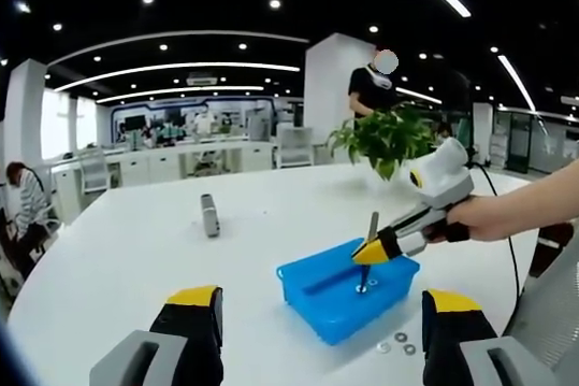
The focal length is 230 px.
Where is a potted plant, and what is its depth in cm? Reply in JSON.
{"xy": [390, 138], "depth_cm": 69.0}
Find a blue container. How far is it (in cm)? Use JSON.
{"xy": [320, 283], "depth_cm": 31.6}
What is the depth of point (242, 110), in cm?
499.3
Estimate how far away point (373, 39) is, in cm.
326.4
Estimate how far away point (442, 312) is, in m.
0.077
